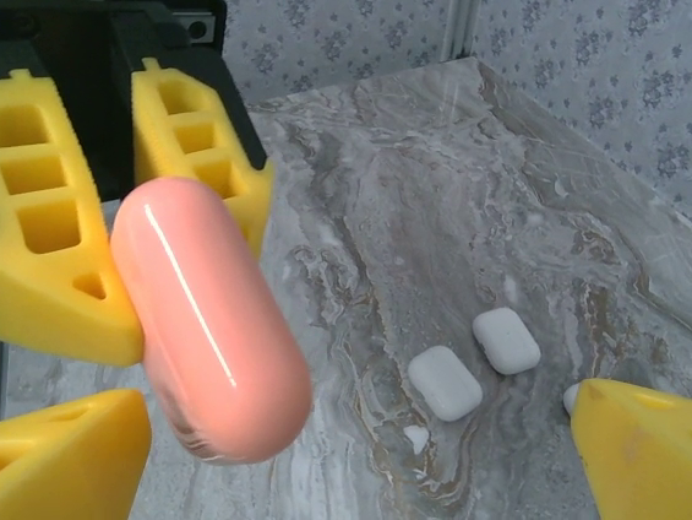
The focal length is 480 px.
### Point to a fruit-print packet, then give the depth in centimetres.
no fruit-print packet in this image

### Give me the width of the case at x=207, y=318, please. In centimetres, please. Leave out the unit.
2.6

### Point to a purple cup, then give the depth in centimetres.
not visible

